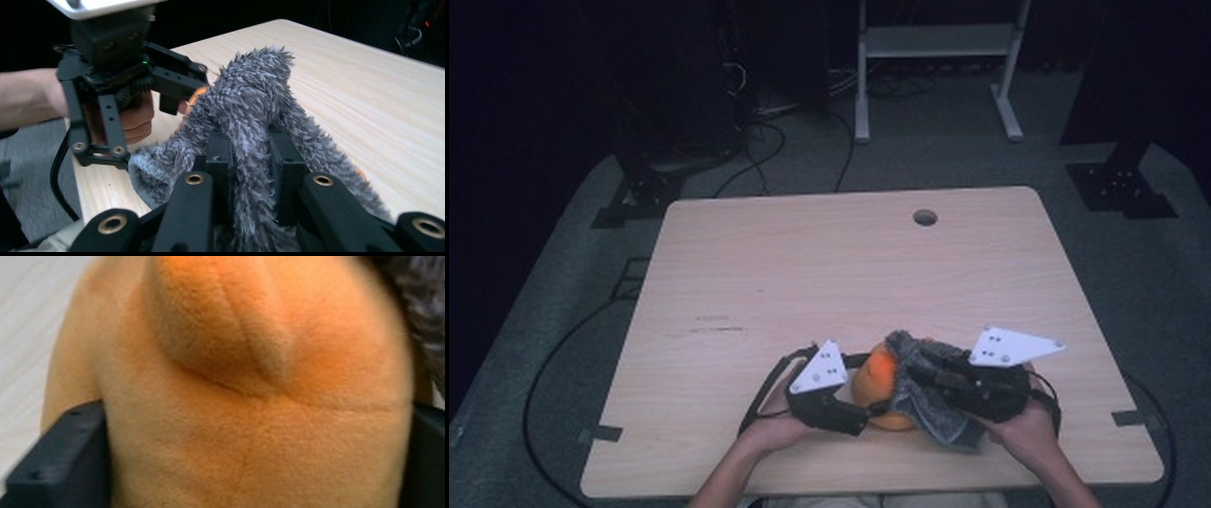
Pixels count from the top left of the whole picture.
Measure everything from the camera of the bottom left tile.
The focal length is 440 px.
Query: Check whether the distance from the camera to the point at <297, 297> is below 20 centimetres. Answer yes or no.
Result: yes
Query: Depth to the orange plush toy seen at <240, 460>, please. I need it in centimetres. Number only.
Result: 7.3
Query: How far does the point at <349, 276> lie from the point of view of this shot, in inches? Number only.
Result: 3.0
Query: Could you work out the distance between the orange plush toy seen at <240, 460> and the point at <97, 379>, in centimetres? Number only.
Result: 3.6
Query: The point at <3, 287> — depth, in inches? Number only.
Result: 13.8
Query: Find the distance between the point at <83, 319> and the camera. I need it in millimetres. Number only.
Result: 93
